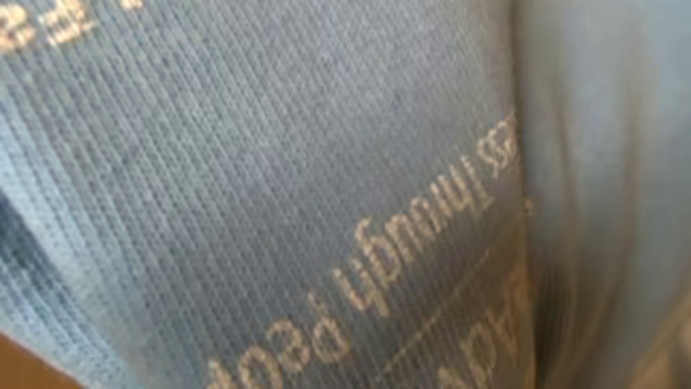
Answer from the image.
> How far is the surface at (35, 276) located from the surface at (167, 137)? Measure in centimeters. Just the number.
1.8
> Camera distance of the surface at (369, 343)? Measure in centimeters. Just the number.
7.4
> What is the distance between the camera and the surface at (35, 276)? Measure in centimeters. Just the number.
7.0
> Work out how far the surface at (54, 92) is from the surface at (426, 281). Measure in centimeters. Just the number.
4.3
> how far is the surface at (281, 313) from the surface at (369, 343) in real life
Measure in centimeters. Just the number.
1.0
